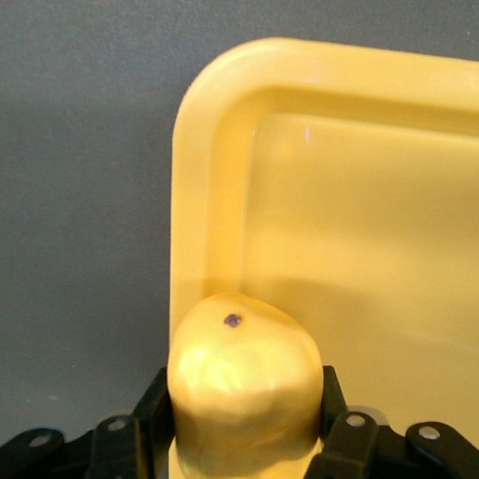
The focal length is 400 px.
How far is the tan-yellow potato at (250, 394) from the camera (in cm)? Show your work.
Actual span ~ 5.0 cm
Opposite edges: (170, 394), (322, 394)
Span in pixels = 322 - 170 = 152 px
Depth = focal length * actual span / span in pixels = 400 * 5.0 / 152 = 13.2 cm
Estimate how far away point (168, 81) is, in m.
0.161
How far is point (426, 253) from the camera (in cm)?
17.4
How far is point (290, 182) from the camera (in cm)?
16.8
